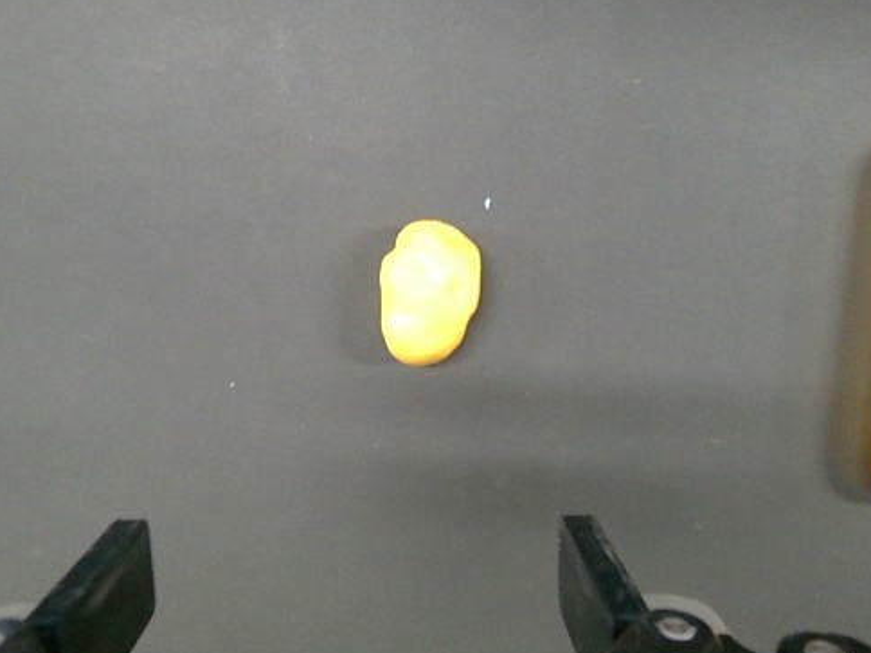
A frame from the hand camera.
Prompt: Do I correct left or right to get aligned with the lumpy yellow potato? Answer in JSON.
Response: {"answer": "right"}

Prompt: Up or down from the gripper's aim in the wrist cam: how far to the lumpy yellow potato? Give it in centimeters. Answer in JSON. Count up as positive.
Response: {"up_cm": 5.4}

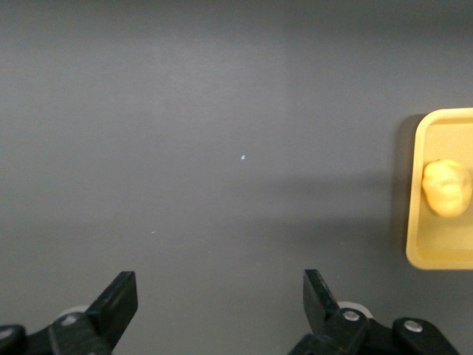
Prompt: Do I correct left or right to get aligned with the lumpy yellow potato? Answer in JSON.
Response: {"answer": "right"}

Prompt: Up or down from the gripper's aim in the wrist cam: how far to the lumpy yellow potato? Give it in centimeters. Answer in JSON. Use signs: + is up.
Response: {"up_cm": 2.8}

